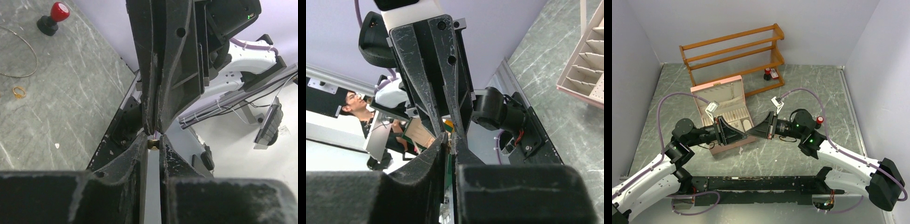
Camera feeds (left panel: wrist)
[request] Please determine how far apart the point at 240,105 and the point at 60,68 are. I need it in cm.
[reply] Approximately 64.3 cm
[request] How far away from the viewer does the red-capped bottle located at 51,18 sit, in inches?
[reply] Approximately 18.6 in
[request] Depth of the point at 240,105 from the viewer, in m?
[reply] Approximately 0.775 m
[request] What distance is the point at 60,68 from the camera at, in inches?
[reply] Approximately 18.8 in
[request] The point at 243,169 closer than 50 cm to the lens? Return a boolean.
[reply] False
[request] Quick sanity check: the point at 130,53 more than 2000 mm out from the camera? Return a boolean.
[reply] False
